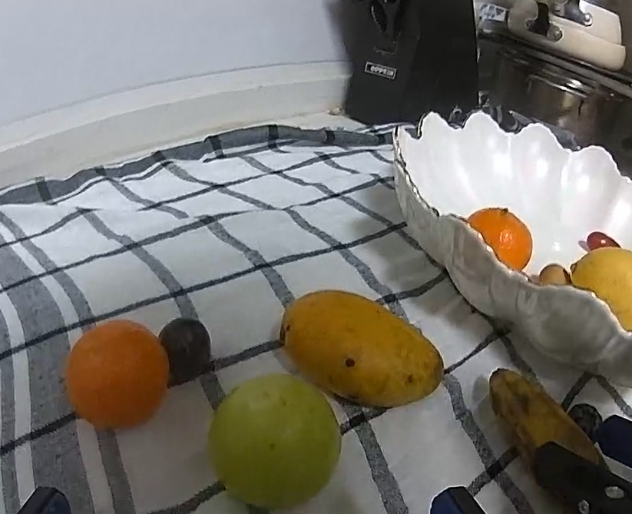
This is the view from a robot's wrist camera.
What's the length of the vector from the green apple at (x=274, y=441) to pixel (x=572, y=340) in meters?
0.143 m.
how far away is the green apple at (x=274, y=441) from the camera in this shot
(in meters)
0.144 m.
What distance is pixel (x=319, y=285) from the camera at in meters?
0.276 m.
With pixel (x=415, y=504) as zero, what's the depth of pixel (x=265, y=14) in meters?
0.309 m.
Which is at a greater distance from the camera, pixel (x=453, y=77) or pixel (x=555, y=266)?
Pixel (x=453, y=77).
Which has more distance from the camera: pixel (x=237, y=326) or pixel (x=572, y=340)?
Pixel (x=237, y=326).
